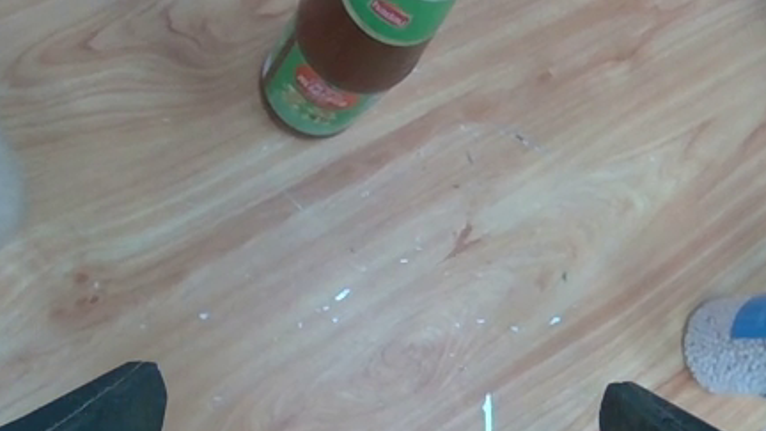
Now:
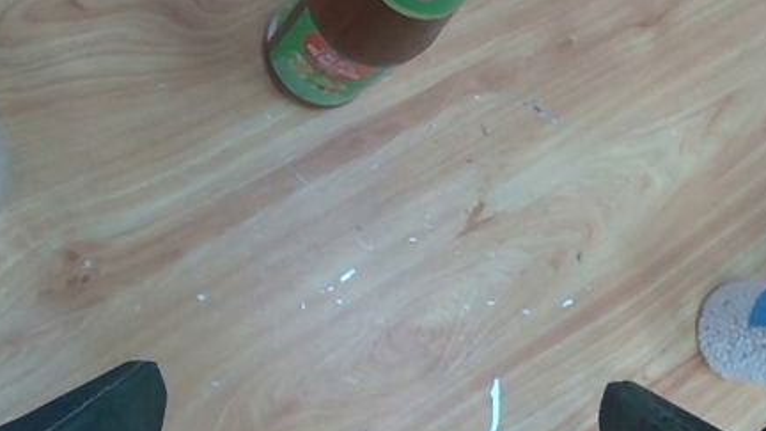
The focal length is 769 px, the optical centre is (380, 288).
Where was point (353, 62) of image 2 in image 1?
[340, 90]
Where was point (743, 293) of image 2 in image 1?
[725, 308]
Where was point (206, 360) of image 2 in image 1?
[208, 376]
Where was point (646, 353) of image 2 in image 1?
[634, 368]
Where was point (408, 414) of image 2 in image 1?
[403, 428]
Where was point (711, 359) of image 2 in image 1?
[698, 373]
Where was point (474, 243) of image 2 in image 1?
[463, 264]
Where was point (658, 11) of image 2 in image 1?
[632, 45]
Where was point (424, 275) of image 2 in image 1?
[416, 295]
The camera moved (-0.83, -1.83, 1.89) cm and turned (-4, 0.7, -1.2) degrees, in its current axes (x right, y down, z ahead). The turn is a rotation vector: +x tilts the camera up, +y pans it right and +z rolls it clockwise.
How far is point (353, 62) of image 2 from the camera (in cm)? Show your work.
Match in image 1: (340, 90)
Lens distortion: small
Corrected for the turn = (340, 90) rotated by (4, -0.7, 1.2) degrees = (334, 31)
Shift in y = 31 − 62 = -31 px
Pixels from centre = 31 − 288 = -257 px
Depth = (focal length × move down − pixels from centre × move ahead) / shift = (769 × (-1.83) − (-257) × 1.89) / (-31) = (-1407.27 − (-485.73)) / (-31) = -921.54 / (-31) = 29.7 cm
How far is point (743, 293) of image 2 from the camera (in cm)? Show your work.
Match in image 1: (725, 308)
Lens distortion: small
Corrected for the turn = (725, 308) rotated by (4, -0.7, 1.2) degrees = (714, 261)
Shift in y = 261 − 293 = -32 px
Pixels from centre = 261 − 288 = -27 px
Depth = (focal length × move down − pixels from centre × move ahead) / shift = (769 × (-1.83) − (-27) × 1.89) / (-32) = (-1407.27 − (-51.03)) / (-32) = -1356.24 / (-32) = 42.4 cm
